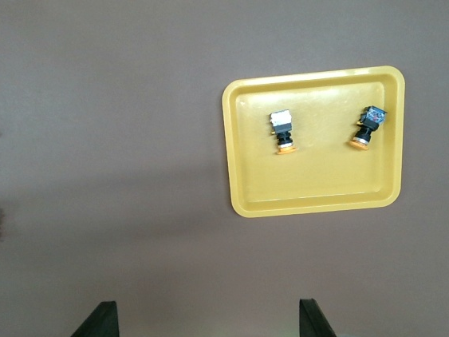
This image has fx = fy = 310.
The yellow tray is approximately 0.33 m in width.
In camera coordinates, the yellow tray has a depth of 0.62 m.
